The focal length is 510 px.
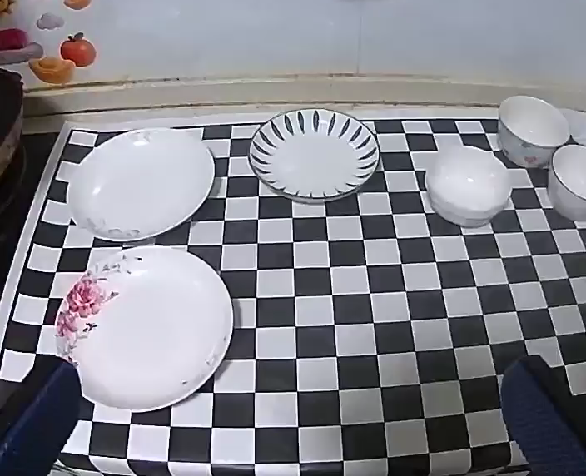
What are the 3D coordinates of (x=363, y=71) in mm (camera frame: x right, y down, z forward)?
(111, -259, 768)

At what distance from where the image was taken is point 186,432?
1.630ft

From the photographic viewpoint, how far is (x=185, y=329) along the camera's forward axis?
566 millimetres

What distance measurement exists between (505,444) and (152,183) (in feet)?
1.842

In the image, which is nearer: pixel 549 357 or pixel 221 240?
pixel 549 357

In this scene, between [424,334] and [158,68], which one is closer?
[424,334]

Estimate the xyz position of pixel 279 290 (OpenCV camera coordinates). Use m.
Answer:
(-0.016, 0.062, 0.599)

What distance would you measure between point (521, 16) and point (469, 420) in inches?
22.61

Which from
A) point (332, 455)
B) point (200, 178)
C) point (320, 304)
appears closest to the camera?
point (332, 455)

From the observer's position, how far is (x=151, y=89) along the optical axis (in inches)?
30.76

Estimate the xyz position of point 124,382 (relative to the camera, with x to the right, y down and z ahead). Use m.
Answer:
(-0.184, 0.161, 0.527)

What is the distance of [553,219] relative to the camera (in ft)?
2.116

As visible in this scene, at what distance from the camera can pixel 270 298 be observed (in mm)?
592

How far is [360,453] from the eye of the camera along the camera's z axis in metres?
0.483

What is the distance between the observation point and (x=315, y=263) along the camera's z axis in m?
0.619

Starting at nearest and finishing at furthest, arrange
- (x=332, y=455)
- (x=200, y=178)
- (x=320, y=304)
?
(x=332, y=455), (x=320, y=304), (x=200, y=178)

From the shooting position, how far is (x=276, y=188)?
68.2cm

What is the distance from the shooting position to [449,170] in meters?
0.667

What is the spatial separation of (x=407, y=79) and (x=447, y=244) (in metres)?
0.290

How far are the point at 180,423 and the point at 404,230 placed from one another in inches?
14.17

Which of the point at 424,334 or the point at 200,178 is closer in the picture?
the point at 424,334

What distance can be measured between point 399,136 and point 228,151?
0.839 ft

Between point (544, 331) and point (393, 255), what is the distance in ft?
0.692
